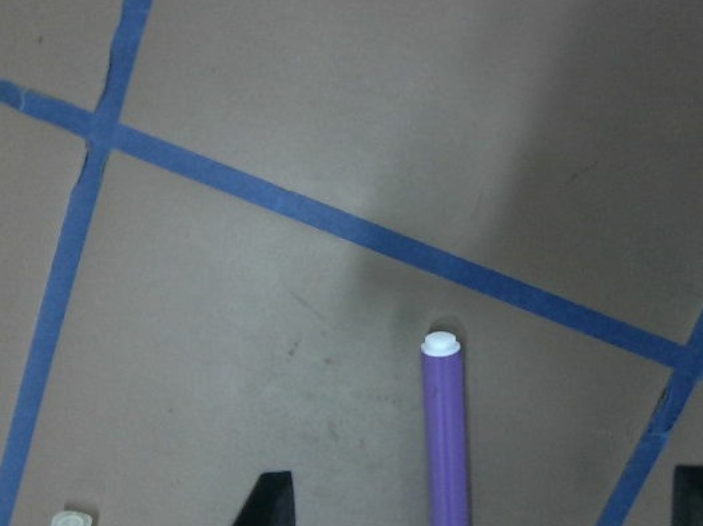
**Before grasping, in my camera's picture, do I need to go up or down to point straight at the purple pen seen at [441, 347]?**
Up

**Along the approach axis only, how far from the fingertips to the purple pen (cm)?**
Around 7.5 cm

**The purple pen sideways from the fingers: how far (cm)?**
Left: 0.9 cm

